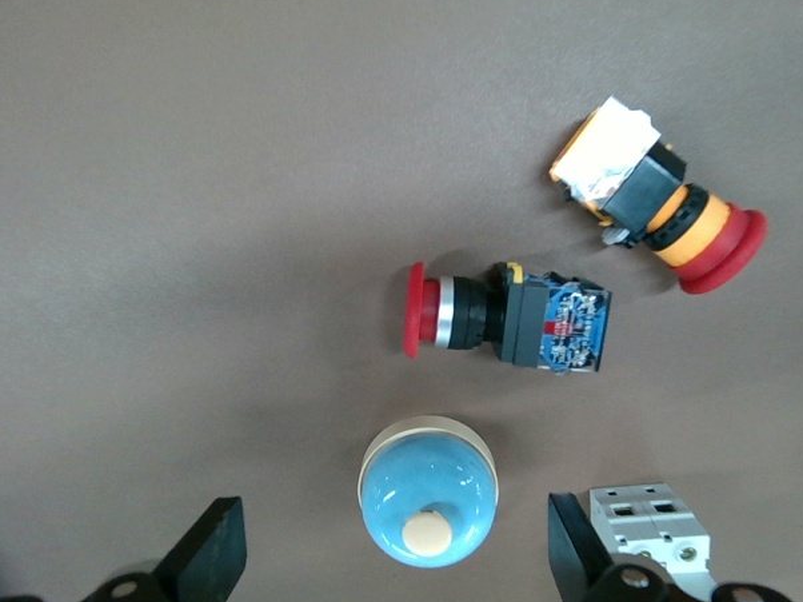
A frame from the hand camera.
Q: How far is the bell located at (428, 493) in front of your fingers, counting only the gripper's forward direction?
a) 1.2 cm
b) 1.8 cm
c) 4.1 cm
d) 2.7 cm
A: c
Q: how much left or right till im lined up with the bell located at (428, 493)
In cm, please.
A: 1.1 cm to the right
